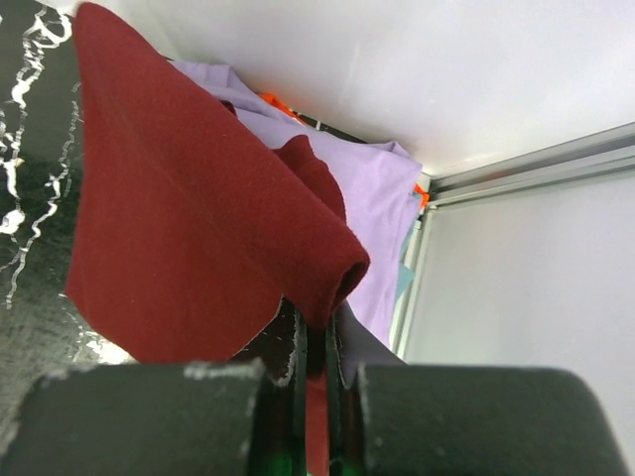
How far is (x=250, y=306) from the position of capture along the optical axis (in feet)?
0.500

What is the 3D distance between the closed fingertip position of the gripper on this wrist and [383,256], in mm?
240

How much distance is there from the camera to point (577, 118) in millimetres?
297

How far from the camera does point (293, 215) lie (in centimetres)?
11.5

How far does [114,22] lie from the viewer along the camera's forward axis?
188mm

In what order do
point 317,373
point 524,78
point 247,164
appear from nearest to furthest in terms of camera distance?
point 317,373
point 247,164
point 524,78

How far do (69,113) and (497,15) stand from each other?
0.340 m

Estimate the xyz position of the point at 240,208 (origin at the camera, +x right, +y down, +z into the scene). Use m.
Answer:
(-0.026, -0.011, 0.123)

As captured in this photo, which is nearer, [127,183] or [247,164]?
[247,164]

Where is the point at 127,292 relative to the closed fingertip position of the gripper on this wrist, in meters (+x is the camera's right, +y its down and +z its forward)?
(-0.110, 0.009, 0.072)

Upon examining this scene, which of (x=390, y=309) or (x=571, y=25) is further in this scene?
(x=390, y=309)

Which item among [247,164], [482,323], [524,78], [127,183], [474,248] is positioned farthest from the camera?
[474,248]

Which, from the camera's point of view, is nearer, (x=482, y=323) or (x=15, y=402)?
(x=15, y=402)

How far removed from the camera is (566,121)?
303 mm

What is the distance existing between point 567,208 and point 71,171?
433 millimetres

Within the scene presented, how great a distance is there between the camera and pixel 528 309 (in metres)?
0.346

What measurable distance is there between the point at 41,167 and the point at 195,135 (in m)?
0.269

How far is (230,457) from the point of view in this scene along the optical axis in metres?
0.030

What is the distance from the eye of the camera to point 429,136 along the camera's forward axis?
385mm

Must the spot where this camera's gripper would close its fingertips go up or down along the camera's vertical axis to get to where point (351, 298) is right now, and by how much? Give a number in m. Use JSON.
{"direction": "down", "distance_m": 0.034}

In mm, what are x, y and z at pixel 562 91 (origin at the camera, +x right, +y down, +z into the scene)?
(170, -106, 271)

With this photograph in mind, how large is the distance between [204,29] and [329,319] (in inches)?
11.57

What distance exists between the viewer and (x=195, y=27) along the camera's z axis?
1.009 ft

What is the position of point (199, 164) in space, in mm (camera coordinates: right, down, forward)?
(-42, -27, 134)

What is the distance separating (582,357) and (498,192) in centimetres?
18.4

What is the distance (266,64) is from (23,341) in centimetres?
30.7

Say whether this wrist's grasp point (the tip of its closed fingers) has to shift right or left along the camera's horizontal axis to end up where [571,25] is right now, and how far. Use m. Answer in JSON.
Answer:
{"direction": "right", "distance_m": 0.142}
